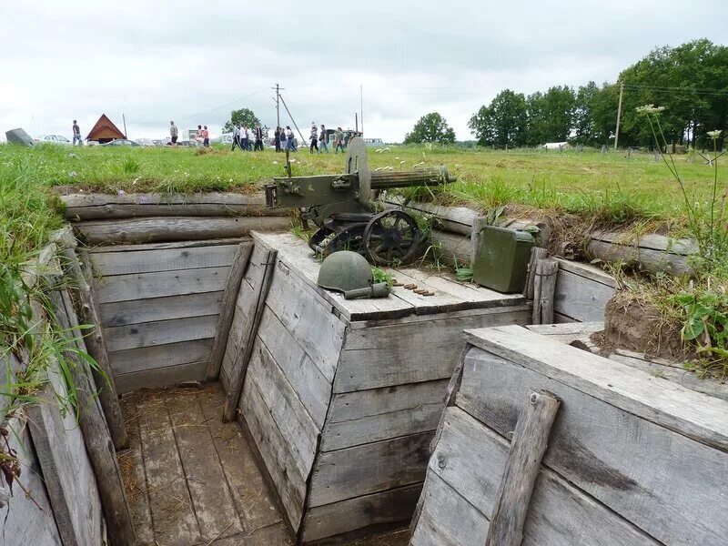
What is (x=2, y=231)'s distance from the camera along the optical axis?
2.69 metres

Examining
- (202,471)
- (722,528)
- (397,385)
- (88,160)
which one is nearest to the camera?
(722,528)

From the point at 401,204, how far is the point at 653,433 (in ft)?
11.4

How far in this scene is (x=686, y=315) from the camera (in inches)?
72.7

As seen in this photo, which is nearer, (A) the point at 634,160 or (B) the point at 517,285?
(B) the point at 517,285

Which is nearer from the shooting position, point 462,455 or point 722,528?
point 722,528

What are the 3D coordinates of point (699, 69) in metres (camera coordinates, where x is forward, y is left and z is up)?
(39.28, -25.98, 15.76)

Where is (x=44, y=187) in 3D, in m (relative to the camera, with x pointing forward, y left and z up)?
(4.58, 2.89, 0.78)

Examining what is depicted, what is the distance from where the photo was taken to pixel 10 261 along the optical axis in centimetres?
229

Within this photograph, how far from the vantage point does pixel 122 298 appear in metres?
4.77

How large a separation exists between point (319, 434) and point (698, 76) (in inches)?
1791

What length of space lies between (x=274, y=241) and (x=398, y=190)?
4.17 ft

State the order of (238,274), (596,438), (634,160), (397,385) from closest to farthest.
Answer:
(596,438) < (397,385) < (238,274) < (634,160)

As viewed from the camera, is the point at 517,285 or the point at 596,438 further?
the point at 517,285

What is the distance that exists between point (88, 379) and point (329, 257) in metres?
1.71

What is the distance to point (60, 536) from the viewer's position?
2.00 metres

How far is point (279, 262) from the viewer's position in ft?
14.0

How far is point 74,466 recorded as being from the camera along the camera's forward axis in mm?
2395

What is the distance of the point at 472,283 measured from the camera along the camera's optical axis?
3529 mm

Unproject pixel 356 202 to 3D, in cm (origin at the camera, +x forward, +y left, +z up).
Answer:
(401, 6, 56)

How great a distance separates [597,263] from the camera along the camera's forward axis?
310cm

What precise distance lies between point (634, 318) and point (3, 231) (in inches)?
121

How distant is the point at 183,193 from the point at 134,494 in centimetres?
277
